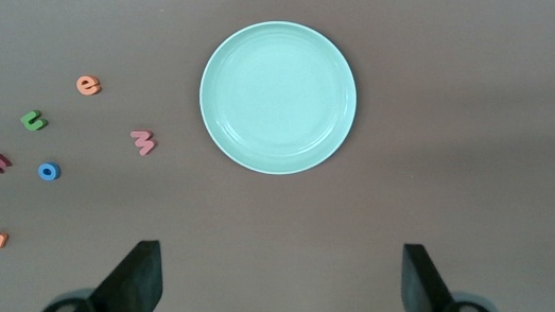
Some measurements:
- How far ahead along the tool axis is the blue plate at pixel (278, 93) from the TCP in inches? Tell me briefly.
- Estimated 15.1 inches.
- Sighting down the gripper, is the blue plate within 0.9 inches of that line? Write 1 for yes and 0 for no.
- 0
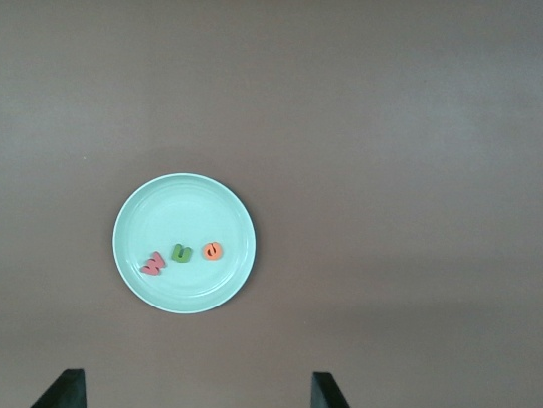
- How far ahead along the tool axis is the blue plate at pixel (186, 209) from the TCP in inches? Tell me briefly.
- Estimated 15.5 inches.
